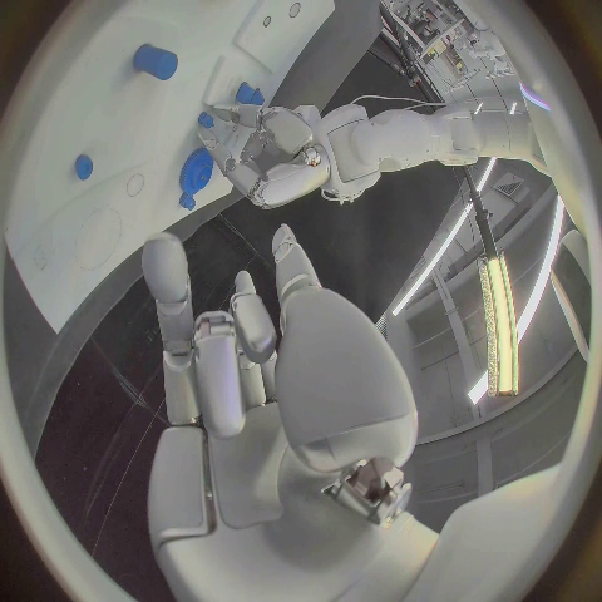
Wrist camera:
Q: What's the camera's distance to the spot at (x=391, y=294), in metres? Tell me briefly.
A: Roughly 1.117 metres from the viewpoint.
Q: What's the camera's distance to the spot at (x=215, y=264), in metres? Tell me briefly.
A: Roughly 0.875 metres from the viewpoint.
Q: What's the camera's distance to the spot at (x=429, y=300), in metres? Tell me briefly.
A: Roughly 2.288 metres from the viewpoint.
